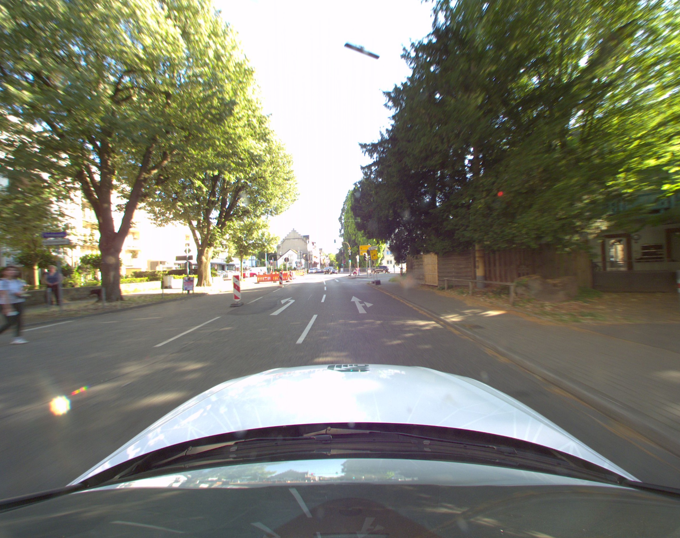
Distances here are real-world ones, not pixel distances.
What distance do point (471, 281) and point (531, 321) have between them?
20.9 ft

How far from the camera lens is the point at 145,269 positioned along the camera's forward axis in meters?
33.3

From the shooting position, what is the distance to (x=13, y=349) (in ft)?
16.7

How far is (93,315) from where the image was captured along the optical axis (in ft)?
29.9

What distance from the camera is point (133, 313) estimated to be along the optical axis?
931cm

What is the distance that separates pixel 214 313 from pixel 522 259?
39.0ft

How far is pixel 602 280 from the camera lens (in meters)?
8.95

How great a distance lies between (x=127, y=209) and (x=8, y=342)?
860cm

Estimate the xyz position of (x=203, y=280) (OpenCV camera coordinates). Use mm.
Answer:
(-11840, 1052, 21349)

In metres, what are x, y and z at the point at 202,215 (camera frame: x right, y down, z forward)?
(-11.69, -4.23, 20.91)

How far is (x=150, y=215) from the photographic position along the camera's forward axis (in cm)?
2429

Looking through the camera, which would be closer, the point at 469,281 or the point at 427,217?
the point at 469,281

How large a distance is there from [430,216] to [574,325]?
945 cm

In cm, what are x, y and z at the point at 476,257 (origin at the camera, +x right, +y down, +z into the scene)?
(570, -41, 1098)

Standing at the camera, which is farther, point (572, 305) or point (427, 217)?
point (427, 217)

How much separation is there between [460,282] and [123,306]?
597 inches

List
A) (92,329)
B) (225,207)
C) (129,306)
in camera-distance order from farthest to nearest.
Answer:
(225,207) → (129,306) → (92,329)

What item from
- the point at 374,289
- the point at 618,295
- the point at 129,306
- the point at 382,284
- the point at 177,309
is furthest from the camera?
the point at 382,284

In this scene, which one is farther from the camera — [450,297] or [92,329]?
[450,297]

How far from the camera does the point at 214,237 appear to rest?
2092 centimetres

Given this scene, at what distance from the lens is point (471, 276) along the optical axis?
9975mm

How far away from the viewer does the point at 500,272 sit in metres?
10.9

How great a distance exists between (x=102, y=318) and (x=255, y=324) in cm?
611
